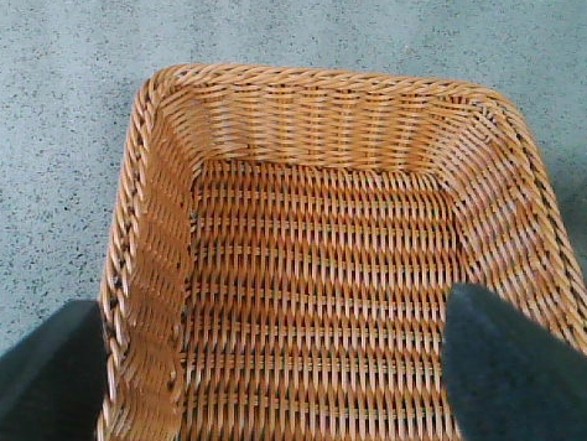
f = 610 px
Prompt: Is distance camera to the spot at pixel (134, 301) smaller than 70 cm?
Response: yes

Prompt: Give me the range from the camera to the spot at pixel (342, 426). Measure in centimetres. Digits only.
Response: 32.4

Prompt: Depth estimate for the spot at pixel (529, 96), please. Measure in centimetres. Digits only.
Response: 50.3

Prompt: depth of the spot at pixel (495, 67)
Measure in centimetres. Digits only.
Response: 51.8

